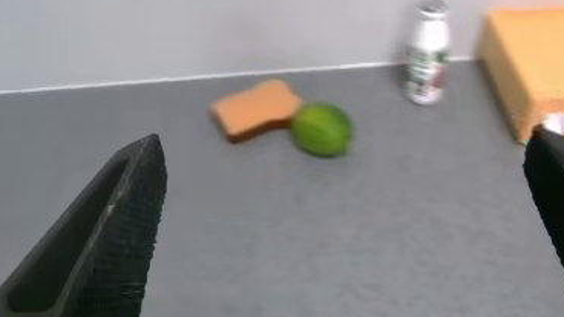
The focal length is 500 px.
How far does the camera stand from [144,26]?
2.453ft

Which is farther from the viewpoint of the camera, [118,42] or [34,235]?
[118,42]

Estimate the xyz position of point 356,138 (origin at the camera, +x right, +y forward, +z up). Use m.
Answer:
(0.101, 0.668, 0.027)

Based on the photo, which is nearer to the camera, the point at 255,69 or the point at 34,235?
the point at 34,235

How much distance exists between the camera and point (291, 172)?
25.00 inches

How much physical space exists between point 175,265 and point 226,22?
0.372m

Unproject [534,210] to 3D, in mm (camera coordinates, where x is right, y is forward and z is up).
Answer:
(290, 552, -60)

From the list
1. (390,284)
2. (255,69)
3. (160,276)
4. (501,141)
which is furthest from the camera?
(255,69)

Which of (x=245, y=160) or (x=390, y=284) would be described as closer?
(x=390, y=284)

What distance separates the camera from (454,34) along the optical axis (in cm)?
74.2

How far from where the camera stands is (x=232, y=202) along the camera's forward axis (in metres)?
0.609

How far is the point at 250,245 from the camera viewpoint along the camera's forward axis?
56.0 cm

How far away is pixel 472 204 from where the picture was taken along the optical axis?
567mm

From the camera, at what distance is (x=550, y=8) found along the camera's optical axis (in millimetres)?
711

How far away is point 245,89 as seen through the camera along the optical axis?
0.769m

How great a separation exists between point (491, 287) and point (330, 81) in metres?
0.394

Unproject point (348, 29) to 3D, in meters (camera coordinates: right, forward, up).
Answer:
(0.101, 0.743, 0.193)

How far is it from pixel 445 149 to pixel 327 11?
26.4 cm

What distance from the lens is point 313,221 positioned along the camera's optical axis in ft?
1.889

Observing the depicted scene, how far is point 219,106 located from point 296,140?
12.5 centimetres

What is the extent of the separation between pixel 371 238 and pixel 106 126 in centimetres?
42.8

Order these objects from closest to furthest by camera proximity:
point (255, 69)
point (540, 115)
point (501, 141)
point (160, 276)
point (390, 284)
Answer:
point (390, 284), point (160, 276), point (540, 115), point (501, 141), point (255, 69)

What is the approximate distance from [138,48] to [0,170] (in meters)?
0.261
